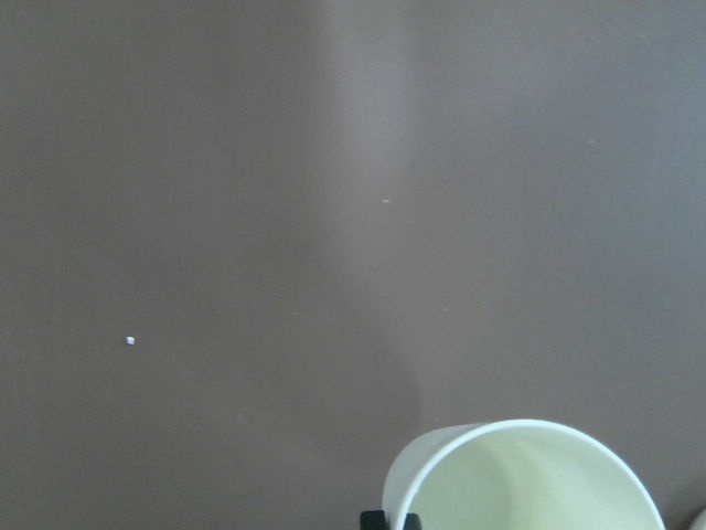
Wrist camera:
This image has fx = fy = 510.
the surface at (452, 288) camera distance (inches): 10.3
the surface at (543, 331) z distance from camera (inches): 10.4
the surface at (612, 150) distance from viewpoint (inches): 10.9
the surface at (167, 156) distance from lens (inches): 9.9
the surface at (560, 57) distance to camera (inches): 11.0
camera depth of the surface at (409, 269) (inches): 10.2
